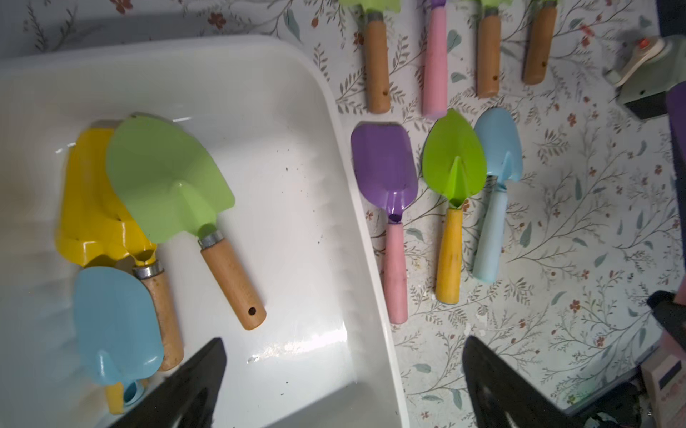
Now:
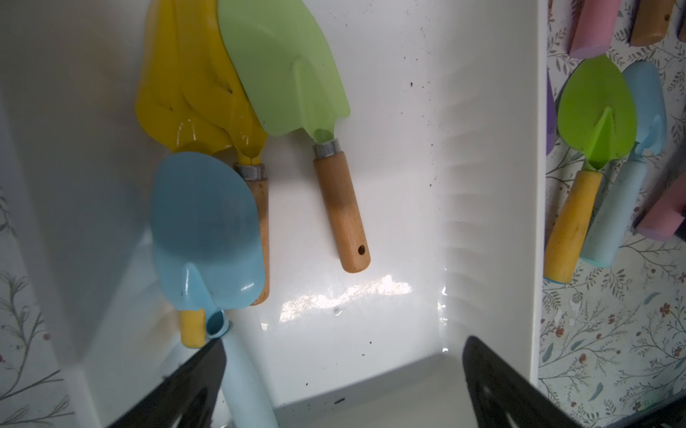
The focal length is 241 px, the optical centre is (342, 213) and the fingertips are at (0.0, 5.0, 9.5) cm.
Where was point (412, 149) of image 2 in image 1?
[296, 218]
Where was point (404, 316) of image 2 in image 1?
[314, 354]
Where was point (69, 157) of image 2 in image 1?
out of view
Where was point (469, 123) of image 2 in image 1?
[331, 194]
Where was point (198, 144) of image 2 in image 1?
[103, 257]
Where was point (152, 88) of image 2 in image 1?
[63, 224]
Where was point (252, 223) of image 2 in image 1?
[148, 311]
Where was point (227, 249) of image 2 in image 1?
[129, 334]
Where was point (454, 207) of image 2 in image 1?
[339, 258]
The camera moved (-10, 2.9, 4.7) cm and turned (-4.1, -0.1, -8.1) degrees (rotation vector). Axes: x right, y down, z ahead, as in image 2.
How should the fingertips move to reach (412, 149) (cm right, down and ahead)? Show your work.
In image 1: (296, 218)
Lens distortion: small
Corrected for the turn = (296, 218) rotated by (4.1, 0.1, 8.1) degrees = (297, 194)
Disparity in x = 297 − 412 = -115 px
Pixels from centre = 297 − 342 = -45 px
Depth = (focal length × move right − pixels from centre × move ahead) ÷ disparity = (241 × (-10) − (-45) × 4.7) ÷ (-115) = (-2410 − (-211.5)) ÷ (-115) = -2198.5 ÷ (-115) = 19.1 cm
Right of the camera ≈ 5.5 cm
Down from the camera ≈ -4.7 cm
Offset = (right, down, depth) − fingertips = (5.5, -4.7, 19.1) − (0.0, 5.0, 9.5) = (5.5, -9.7, 9.6) cm
Is that point where the fingertips would close? no
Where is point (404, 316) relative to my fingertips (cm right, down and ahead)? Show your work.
In image 1: (314, 354)
Lens distortion: small
Corrected for the turn = (314, 354) rotated by (4.1, 0.1, 8.1) degrees = (298, 327)
Disparity in x = 298 − 404 = -106 px
Pixels from centre = 298 − 342 = -44 px
Depth = (focal length × move right − pixels from centre × move ahead) ÷ disparity = (241 × (-10) − (-44) × 4.7) ÷ (-106) = (-2410 − (-206.8)) ÷ (-106) = -2203.2 ÷ (-106) = 20.8 cm
Right of the camera ≈ 5.3 cm
Down from the camera ≈ 8.4 cm
Offset = (right, down, depth) − fingertips = (5.3, 8.4, 20.8) − (0.0, 5.0, 9.5) = (5.3, 3.4, 11.3) cm
Is that point where the fingertips would close? no
